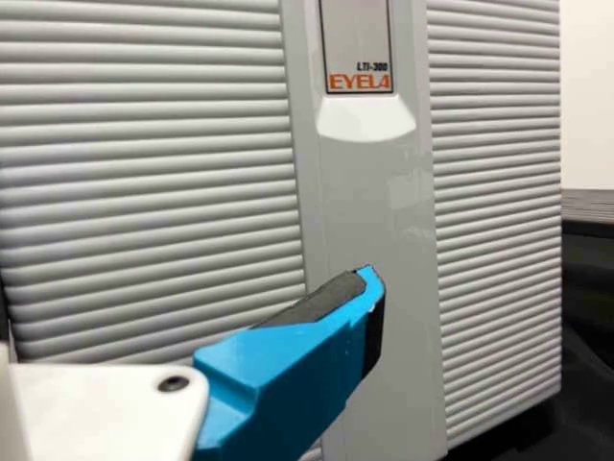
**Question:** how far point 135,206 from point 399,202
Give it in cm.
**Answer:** 13.2 centimeters

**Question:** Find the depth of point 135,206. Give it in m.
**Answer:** 0.181 meters

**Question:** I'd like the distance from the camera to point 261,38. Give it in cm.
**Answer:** 19.5 centimeters

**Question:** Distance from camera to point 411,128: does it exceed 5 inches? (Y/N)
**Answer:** Y

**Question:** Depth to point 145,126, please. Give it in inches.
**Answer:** 7.0 inches

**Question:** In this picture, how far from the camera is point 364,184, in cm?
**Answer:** 22.2 centimeters

